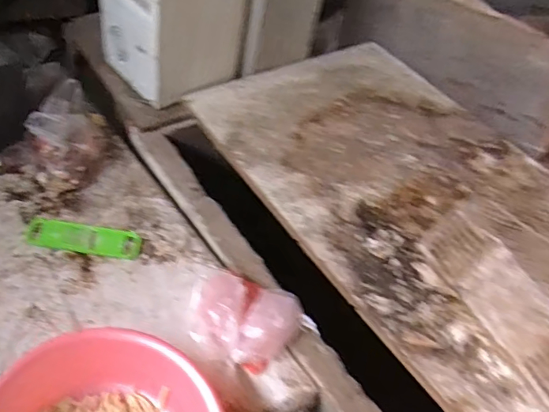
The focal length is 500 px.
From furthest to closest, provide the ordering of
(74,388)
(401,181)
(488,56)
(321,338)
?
1. (488,56)
2. (401,181)
3. (321,338)
4. (74,388)

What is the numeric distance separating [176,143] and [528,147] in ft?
3.376

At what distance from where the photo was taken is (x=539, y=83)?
156.6 cm

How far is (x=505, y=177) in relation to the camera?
4.937 feet

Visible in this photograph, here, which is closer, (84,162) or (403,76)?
(84,162)

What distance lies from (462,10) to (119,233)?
4.024ft

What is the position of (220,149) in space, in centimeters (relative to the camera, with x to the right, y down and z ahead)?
(-15.5, -15.2, 139.1)

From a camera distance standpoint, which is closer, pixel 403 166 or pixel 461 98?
pixel 403 166

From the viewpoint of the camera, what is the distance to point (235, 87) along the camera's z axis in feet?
5.225

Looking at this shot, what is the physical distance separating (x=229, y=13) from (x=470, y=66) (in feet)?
2.507

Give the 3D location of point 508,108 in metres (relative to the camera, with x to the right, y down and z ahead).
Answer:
(0.664, -0.271, 1.672)

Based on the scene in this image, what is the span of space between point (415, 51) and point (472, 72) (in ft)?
0.739

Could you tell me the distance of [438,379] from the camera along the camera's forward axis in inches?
41.45

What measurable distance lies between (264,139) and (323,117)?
0.232m

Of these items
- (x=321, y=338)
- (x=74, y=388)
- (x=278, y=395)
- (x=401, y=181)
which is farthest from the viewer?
(x=401, y=181)

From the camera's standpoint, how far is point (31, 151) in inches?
49.83

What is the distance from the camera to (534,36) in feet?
5.036

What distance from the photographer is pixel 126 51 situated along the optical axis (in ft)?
4.915

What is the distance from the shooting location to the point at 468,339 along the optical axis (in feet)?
3.725

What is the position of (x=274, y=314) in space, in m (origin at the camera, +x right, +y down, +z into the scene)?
(-0.004, 0.228, 1.039)

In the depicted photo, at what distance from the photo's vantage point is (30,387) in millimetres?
793

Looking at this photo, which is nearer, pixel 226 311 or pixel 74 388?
pixel 74 388

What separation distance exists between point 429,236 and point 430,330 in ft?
0.847
